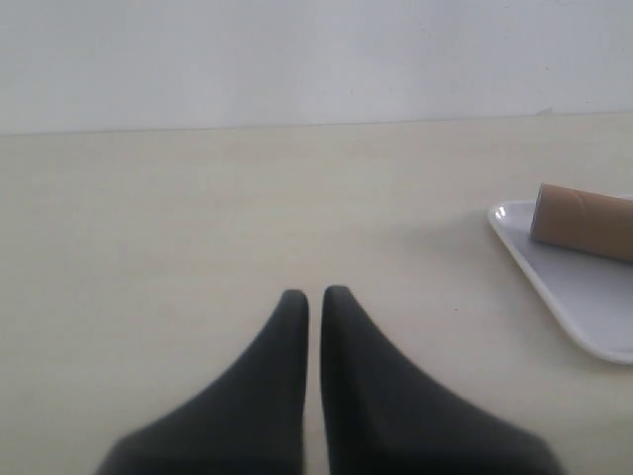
### Seen from the camera, which is farther off, the spot at pixel (85, 306) or the spot at pixel (473, 95)? Format: JSON
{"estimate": "spot at pixel (473, 95)"}

### 900 millimetres: is the spot at pixel (177, 266) farther than that from the camera? Format: JSON
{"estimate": false}

### please estimate depth for the spot at pixel (412, 222)
In mm, please. Format: JSON
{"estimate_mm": 475}

### Straight-line distance, the spot at pixel (85, 306) to the spot at pixel (409, 279), in mm? Format: JSON
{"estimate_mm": 259}

### Roughly how far is the spot at pixel (412, 222) from the spot at pixel (473, 95) in the actual scene, in mm? Format: JSON
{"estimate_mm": 290}

